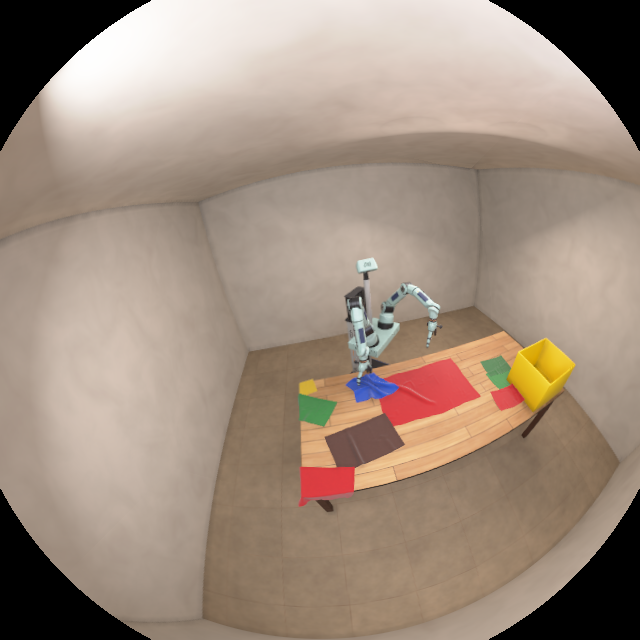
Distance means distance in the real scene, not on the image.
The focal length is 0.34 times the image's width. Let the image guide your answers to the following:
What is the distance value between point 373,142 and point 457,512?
3.275 m

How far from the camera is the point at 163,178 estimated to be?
3.417 feet

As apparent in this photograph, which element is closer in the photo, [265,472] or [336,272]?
[265,472]

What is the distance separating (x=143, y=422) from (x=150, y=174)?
67.44 inches

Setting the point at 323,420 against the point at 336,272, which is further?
the point at 336,272

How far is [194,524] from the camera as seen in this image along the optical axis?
3.506 ft

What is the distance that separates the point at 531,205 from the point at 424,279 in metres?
2.198

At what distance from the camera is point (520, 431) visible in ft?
4.607

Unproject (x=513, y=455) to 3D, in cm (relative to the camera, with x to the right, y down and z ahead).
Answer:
(191.6, 134.2, 123.7)

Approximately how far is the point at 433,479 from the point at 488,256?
3.536 meters

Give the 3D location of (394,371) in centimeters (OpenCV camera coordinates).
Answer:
(63.1, 43.6, 173.7)

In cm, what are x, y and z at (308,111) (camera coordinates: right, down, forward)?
(-5.9, -107.2, 75.4)

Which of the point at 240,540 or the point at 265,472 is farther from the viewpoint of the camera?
the point at 265,472

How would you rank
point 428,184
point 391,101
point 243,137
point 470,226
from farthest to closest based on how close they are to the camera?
point 470,226 > point 428,184 > point 243,137 > point 391,101

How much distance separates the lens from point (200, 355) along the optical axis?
2.187m

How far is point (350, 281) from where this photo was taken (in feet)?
10.747

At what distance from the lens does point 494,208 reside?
238.3 cm

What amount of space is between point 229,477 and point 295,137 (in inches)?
121.16

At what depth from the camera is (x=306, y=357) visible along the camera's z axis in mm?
3348

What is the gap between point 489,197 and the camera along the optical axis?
239.4 cm

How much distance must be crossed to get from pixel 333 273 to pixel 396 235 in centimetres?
113.0

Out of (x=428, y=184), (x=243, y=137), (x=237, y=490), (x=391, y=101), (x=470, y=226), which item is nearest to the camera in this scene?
(x=391, y=101)

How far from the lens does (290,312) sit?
345.2cm
